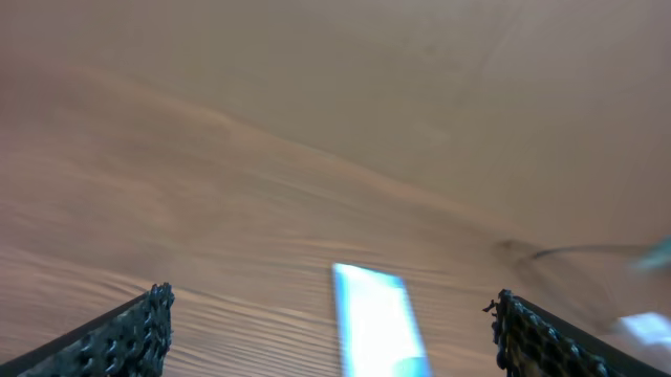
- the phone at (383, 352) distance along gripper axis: 0.14 meters
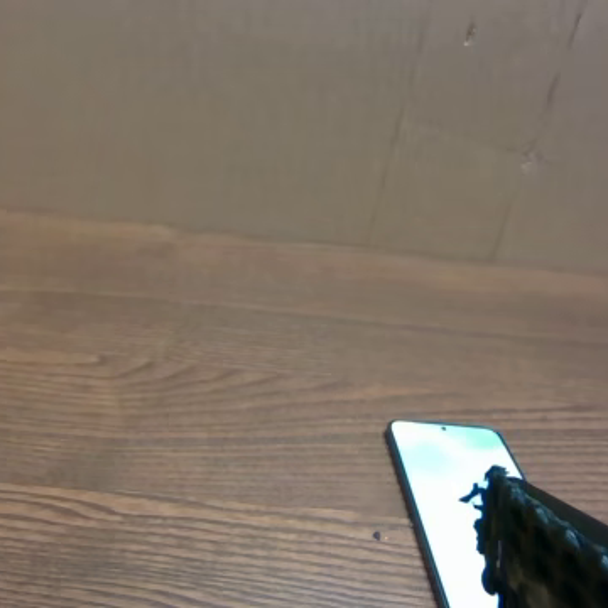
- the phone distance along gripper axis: 0.20 meters
